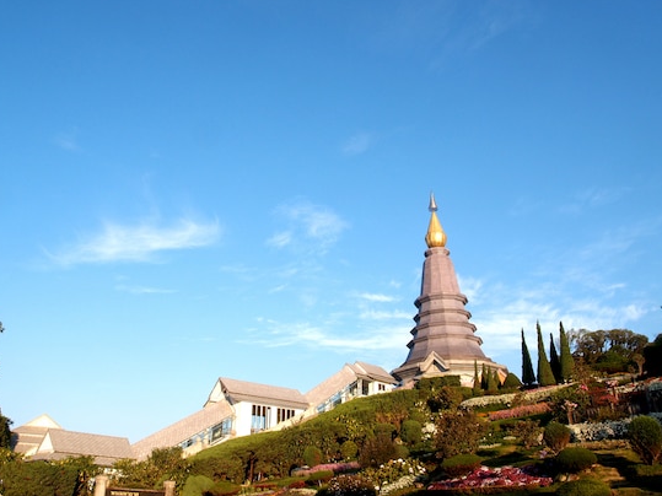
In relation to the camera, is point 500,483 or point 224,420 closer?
point 500,483

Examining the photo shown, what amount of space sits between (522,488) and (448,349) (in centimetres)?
4951

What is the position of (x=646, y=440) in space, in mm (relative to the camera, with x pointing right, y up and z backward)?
(11564, -7045, -23889)

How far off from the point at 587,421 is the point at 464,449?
7.65 meters

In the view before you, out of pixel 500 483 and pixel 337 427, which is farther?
pixel 337 427

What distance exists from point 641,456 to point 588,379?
57.3ft

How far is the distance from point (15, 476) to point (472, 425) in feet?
78.6

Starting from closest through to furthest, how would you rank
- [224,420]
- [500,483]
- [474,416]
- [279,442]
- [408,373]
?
[500,483] < [474,416] < [279,442] < [224,420] < [408,373]

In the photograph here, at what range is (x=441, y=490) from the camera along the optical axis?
83.9 ft

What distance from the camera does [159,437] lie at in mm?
62220

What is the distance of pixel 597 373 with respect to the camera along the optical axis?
4976 centimetres

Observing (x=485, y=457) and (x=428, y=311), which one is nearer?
(x=485, y=457)

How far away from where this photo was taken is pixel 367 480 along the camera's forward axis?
28.3 meters

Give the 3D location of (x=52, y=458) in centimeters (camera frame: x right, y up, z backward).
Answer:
(-2448, -1850, -5703)

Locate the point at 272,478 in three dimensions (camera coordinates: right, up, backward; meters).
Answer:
(-4.34, -16.94, -47.85)

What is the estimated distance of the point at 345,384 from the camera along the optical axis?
6894cm

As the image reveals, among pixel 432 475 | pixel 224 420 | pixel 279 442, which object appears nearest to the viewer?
pixel 432 475

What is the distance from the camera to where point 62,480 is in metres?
35.6

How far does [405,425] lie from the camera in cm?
4560

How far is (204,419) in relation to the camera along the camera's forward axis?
61.0 metres

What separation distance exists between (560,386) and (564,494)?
3226 cm

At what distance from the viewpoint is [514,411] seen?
4506 cm

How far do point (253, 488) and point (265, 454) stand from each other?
6.35 meters
